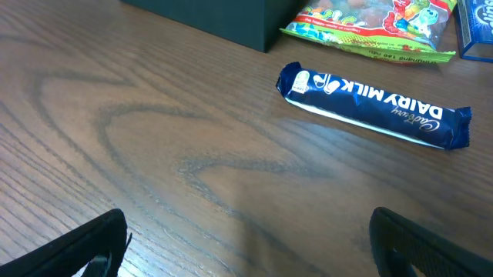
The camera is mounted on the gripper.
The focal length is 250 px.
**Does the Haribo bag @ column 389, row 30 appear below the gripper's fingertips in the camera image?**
No.

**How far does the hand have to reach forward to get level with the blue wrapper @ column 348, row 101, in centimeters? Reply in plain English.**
In the pointing direction, the distance still to close between the jaws and the blue wrapper @ column 348, row 101 is 11.3cm.

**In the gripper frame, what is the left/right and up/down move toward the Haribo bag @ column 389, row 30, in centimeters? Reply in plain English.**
To line the gripper up with the Haribo bag @ column 389, row 30 in its own frame, it should move 12.9cm right and 6.6cm up.

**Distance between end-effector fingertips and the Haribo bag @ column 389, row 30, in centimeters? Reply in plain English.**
The distance from the fingertips to the Haribo bag @ column 389, row 30 is 22.4cm.

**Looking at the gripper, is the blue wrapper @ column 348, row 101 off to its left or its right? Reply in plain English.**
To bring the tool in line with the blue wrapper @ column 348, row 101, nudge it right.

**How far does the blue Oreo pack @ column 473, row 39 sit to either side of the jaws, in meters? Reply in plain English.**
The off-center distance of the blue Oreo pack @ column 473, row 39 from the gripper centerline is 0.202m right.

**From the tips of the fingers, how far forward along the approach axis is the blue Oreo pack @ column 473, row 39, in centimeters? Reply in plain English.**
The gripper's remaining advance to be level with the blue Oreo pack @ column 473, row 39 is 16.6cm.

